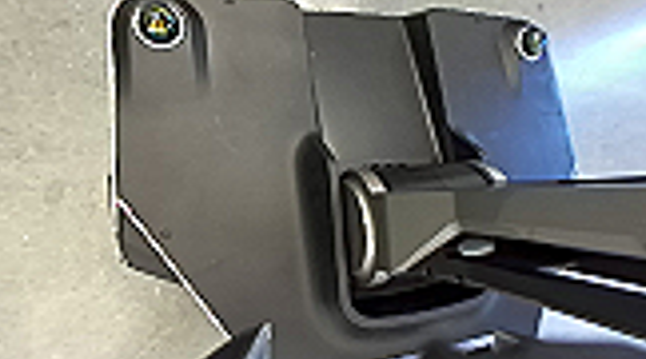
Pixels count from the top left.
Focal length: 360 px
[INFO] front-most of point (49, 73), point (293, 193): point (293, 193)
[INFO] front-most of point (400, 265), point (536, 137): point (400, 265)
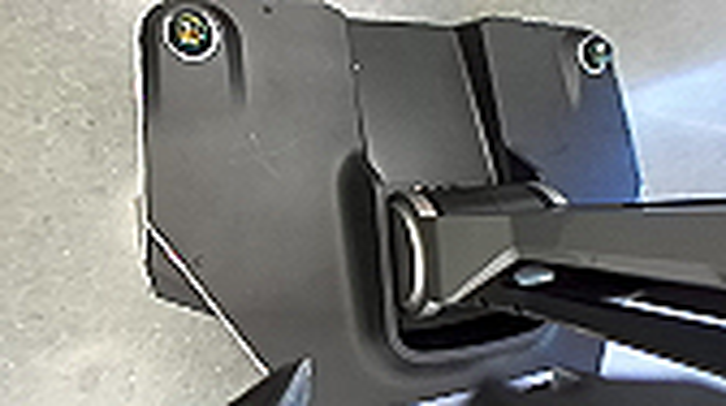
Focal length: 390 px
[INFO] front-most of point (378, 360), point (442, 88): point (378, 360)
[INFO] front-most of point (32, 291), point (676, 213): point (676, 213)
